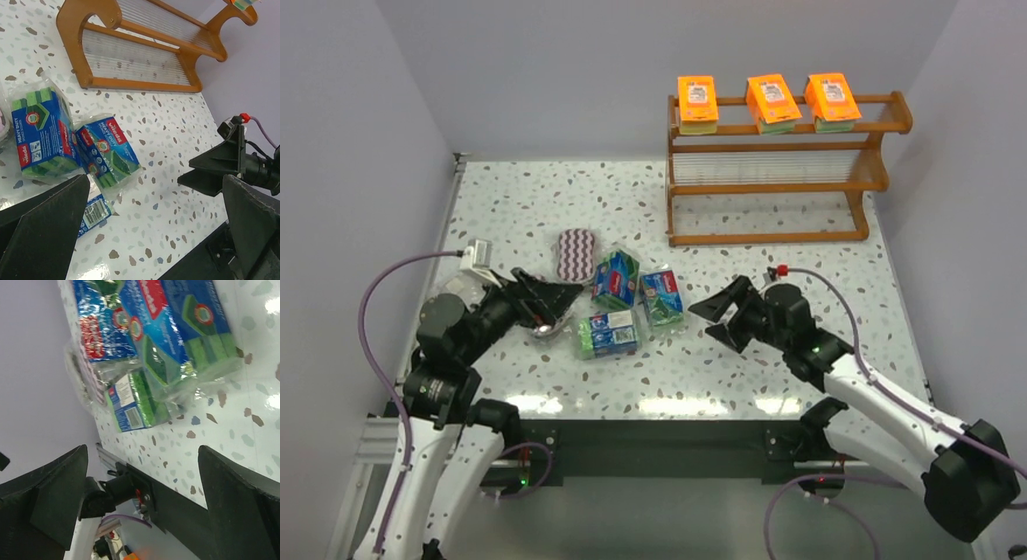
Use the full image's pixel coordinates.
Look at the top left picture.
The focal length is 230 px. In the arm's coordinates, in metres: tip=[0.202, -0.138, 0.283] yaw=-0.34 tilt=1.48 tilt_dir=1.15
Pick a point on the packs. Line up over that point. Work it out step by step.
Packs: at (39, 136)
Where the gripper would land: (25, 244)
Offset right in the picture ≈ -0.042 m (measured parallel to the ground, though from here the point appears right of the landing spot)
Offset up in the picture ≈ 0.122 m
Picture right, in the arm's axes = (cos(yaw), sin(yaw)) = (cos(-0.34), sin(-0.34)) = (0.943, -0.333)
Picture up, in the arm's axes = (-sin(yaw), cos(yaw)) = (0.333, 0.943)
Move = offset right * picture right + offset up * picture up = -0.042 * (0.943, -0.333) + 0.122 * (0.333, 0.943) = (0.001, 0.129) m
Goal = tip + move = (0.202, -0.138) + (0.001, 0.129) = (0.203, -0.009) m
Distance to move = sqrt(0.001^2 + 0.129^2) = 0.129 m
Already lined up (within 0.02 m)? 0.129 >= 0.02, so no
